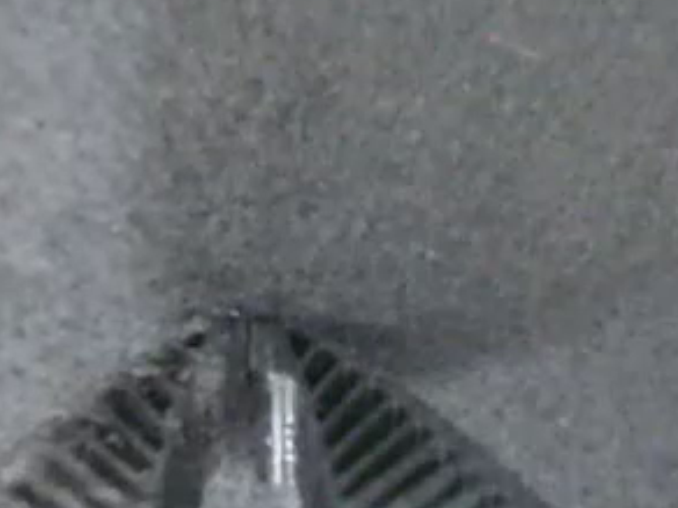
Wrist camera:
[INFO] the surface at (484,321) / the surface at (604,47) distance: 31 mm
[INFO] straight-line distance the surface at (518,191) to the surface at (537,15): 18 mm
[INFO] measured depth of the surface at (484,321): 111 mm
[INFO] camera range to the surface at (537,15): 98 mm
[INFO] estimated depth of the surface at (518,191): 105 mm
[INFO] lens-to-surface at (224,260) distance: 111 mm
[INFO] camera depth of the surface at (170,26): 101 mm
[INFO] measured distance the surface at (224,260) to the surface at (170,26): 25 mm
